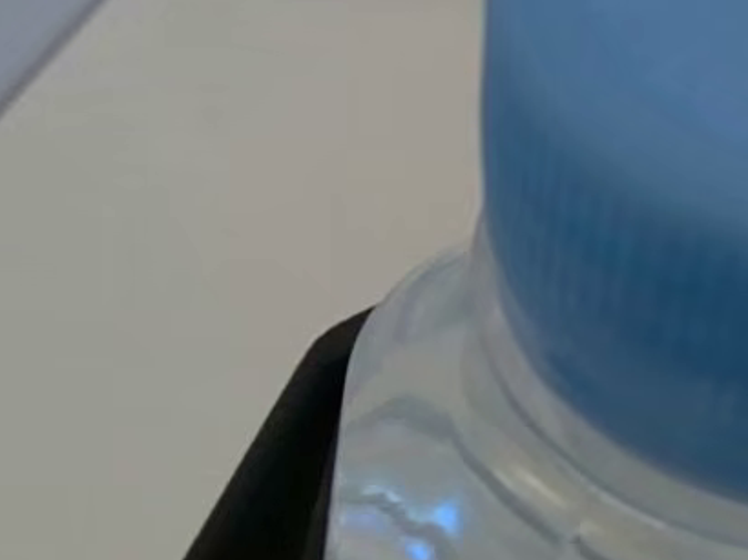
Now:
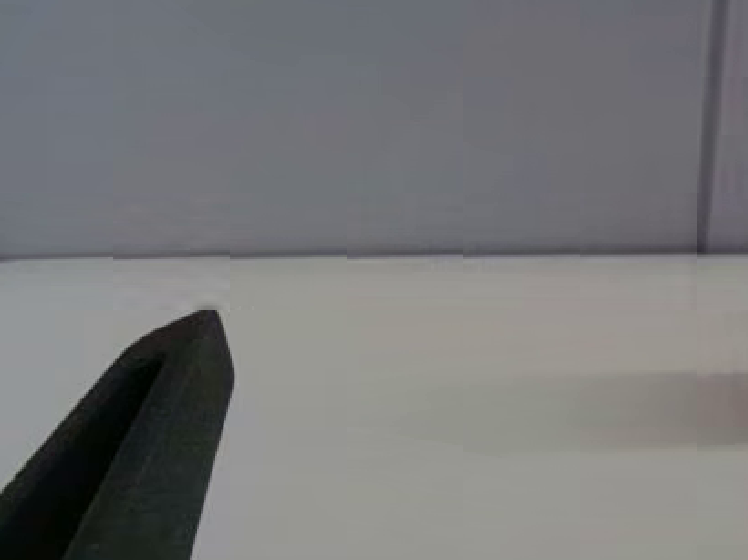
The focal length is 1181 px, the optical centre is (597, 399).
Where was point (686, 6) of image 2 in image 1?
out of view
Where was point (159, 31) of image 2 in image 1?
out of view
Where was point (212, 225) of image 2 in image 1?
out of view
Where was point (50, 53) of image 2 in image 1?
out of view
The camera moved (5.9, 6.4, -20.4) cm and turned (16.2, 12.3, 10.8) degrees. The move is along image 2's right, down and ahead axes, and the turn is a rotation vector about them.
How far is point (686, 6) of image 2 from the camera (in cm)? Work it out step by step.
In image 1: out of view, so can't triangulate
Depth by eye ≈ 59.5 cm
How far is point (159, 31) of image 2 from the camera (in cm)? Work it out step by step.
In image 1: out of view, so can't triangulate
Depth by eye ≈ 58.8 cm
